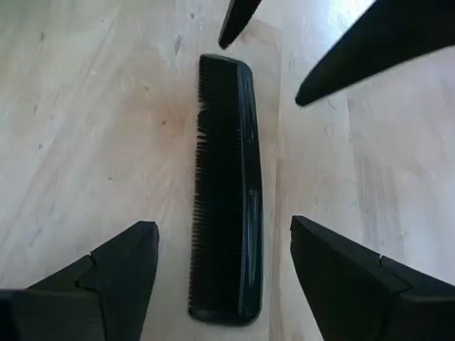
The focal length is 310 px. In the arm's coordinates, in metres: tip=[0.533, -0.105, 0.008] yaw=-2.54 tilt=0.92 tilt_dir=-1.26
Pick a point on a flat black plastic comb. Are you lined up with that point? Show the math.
Flat black plastic comb: at (227, 190)
Going straight down, the gripper lands at: (217, 231)
Gap right in the image: about 0.004 m
Gap up in the image: about 0.017 m
Image right, in the arm's axes = (cos(yaw), sin(yaw)) = (cos(-2.54), sin(-2.54)) = (-0.824, -0.566)
Image up, in the arm's axes = (-sin(yaw), cos(yaw)) = (0.566, -0.824)
Move = gap right * image right + gap up * image up = 0.004 * (-0.824, -0.566) + 0.017 * (0.566, -0.824) = (0.006, -0.016) m
New position = tip + move = (0.533, -0.105) + (0.006, -0.016) = (0.539, -0.121) m
Distance to move = sqrt(0.006^2 + (-0.016)^2) = 0.017 m
Lined up (within 0.02 m)? 0.017 < 0.02, so yes
